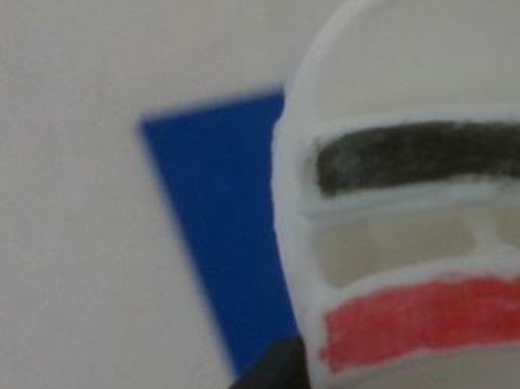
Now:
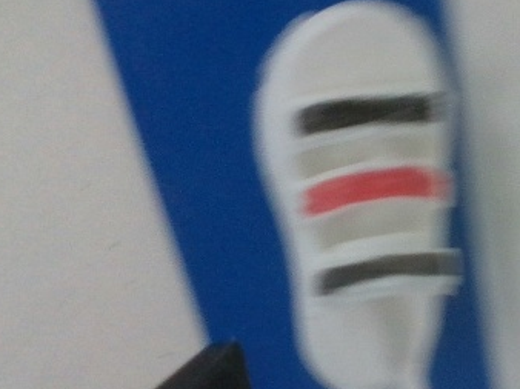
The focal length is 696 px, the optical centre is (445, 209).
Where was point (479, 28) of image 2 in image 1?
out of view
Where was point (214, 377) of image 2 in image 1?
on the gripper
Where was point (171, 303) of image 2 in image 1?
out of view
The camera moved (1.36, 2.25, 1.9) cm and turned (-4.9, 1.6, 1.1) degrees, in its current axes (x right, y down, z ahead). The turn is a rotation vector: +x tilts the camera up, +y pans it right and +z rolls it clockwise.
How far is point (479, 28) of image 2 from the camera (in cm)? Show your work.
Same point in image 1: out of view, so can't triangulate
Estimated depth ≈ 23.1 cm
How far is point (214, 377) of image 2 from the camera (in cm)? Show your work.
Same point in image 1: it moves with the camera, so can't triangulate
Estimated depth ≈ 10.4 cm
